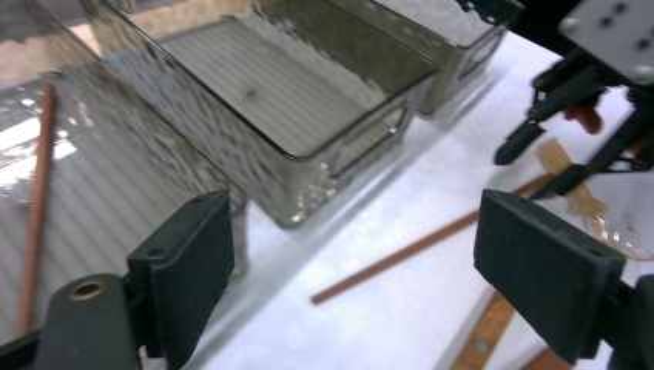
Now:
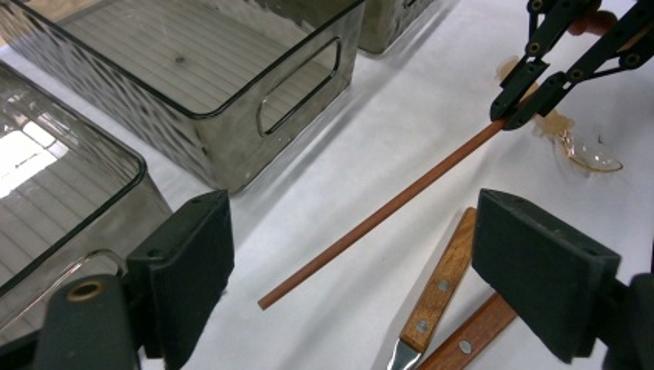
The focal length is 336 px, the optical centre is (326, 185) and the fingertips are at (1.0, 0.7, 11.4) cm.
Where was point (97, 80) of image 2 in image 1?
[191, 105]
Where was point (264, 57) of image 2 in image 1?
[326, 103]
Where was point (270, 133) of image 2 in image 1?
[337, 177]
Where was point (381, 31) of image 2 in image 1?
[436, 97]
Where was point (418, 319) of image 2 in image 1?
out of view
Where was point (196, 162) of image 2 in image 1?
[268, 195]
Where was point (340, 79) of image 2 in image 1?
[397, 135]
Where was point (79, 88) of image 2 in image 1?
[163, 107]
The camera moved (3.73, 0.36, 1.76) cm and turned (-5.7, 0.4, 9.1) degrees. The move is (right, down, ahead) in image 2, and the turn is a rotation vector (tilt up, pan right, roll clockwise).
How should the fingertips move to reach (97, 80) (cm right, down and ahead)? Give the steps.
Match in image 1: (191, 105)
Lens distortion: small
Without the rotation = (191, 105) rotated by (5.7, -0.4, -9.1) degrees = (171, 92)
Shift in x = 171 - 97 = 74 px
Pixels from centre = 171 - 326 = -155 px
Depth = (focal length * move right - pixels from centre * move ahead) / shift = (336 * 3.73 - (-155) * 1.76) / 74 = (1253.28 - (-272.8)) / 74 = 1526.08 / 74 = 20.6 cm
Right of the camera ~ -14.2 cm
Down from the camera ~ -6.5 cm
From the fingertips = (right, down, depth) - fingertips = (-14.2, -6.5, 20.6) - (1.0, 0.7, 11.4) = (-15.2, -7.2, 9.2) cm
If I closed now, would that point be between the fingertips? no
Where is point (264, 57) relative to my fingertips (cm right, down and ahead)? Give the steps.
Match in image 1: (326, 103)
Lens distortion: small
Without the rotation = (326, 103) rotated by (5.7, -0.4, -9.1) degrees = (308, 68)
Shift in x = 308 - 264 = 44 px
Pixels from centre = 308 - 326 = -18 px
Depth = (focal length * move right - pixels from centre * move ahead) / shift = (336 * 3.73 - (-18) * 1.76) / 44 = (1253.28 - (-31.68)) / 44 = 1284.96 / 44 = 29.2 cm
Right of the camera = (x - centre x) * depth / focal length = (264 - 326) * 29.2 / 336 = -5.4 cm
Down from the camera = (y - centre y) * depth / focal length = (57 - 185) * 29.2 / 336 = -11.1 cm
From the fingertips = (right, down, depth) - fingertips = (-5.4, -11.1, 29.2) - (1.0, 0.7, 11.4) = (-6.4, -11.8, 17.8) cm
If I closed now, would that point be between the fingertips? no
